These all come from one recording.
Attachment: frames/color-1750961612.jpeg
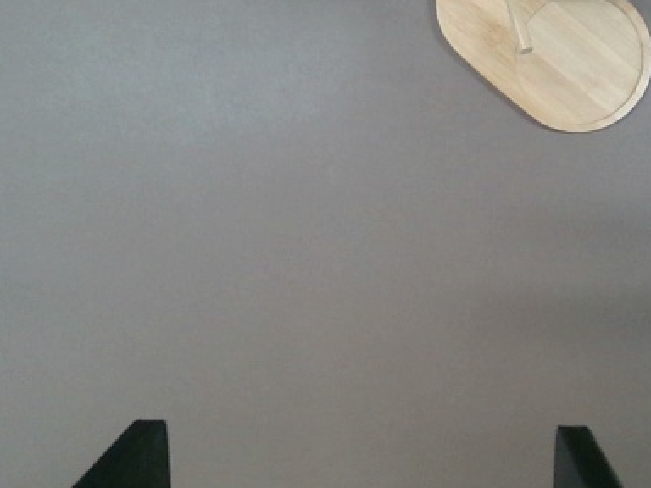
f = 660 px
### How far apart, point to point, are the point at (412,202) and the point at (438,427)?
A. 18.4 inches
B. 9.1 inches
B

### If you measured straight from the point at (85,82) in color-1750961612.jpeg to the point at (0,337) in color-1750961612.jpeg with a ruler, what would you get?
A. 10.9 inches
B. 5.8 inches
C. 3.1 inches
A

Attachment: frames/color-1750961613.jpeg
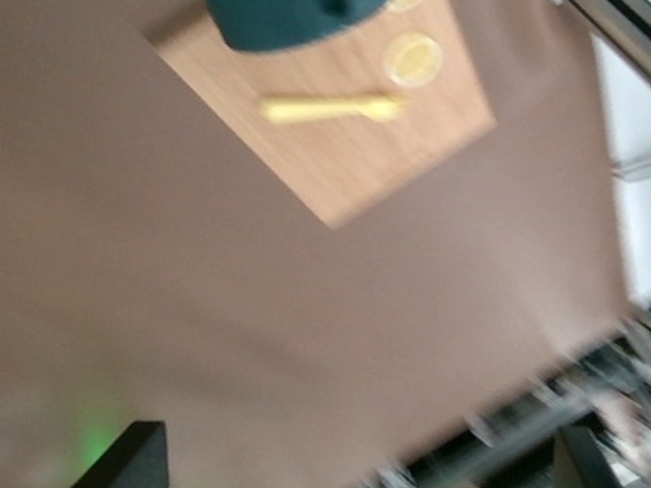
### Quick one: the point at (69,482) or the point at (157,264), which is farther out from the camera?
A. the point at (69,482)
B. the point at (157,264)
A

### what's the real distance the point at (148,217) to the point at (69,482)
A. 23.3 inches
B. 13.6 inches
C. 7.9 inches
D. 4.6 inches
A

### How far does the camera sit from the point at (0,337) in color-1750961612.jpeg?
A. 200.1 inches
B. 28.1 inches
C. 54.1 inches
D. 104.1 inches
B

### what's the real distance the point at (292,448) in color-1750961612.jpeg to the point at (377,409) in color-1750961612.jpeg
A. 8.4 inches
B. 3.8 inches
B

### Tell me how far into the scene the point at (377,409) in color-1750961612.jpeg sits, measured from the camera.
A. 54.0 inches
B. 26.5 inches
B

